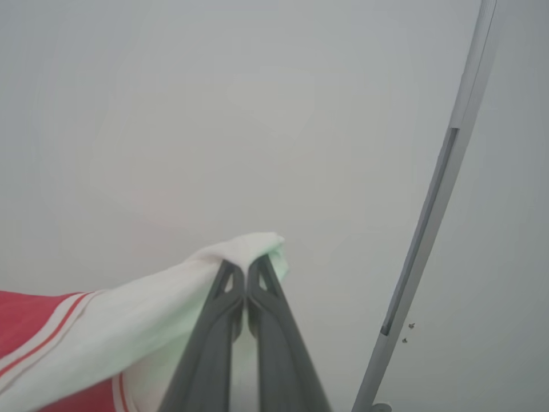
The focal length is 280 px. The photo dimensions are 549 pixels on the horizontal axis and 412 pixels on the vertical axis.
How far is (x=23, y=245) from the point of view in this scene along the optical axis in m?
0.44

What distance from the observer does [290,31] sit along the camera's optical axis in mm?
371

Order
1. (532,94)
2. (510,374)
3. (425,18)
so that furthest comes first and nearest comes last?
(510,374)
(532,94)
(425,18)

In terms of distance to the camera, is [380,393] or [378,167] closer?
[378,167]

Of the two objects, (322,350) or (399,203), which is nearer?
(399,203)

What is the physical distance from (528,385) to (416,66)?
69.5 centimetres

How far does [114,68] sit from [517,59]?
1.857 ft

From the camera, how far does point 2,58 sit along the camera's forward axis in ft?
1.17

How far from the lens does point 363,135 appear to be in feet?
1.33

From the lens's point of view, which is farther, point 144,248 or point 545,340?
point 545,340

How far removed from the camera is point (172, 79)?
0.38 meters

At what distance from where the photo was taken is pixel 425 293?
21.30 inches

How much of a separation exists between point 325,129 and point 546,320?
1.866ft

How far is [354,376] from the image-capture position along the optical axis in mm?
543

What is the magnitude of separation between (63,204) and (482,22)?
0.66 metres

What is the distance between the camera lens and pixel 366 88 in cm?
39.1

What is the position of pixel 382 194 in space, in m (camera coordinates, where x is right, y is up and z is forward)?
(0.155, 0.016, 0.431)

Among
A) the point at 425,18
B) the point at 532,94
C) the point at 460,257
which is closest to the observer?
the point at 425,18

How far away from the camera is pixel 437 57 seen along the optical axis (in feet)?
1.26

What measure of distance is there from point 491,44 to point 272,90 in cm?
30.5

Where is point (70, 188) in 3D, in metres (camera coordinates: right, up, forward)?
(-0.322, 0.028, 0.411)

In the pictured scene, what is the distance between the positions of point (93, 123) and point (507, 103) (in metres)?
0.60

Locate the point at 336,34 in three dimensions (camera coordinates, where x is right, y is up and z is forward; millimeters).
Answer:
(80, 222, 374)
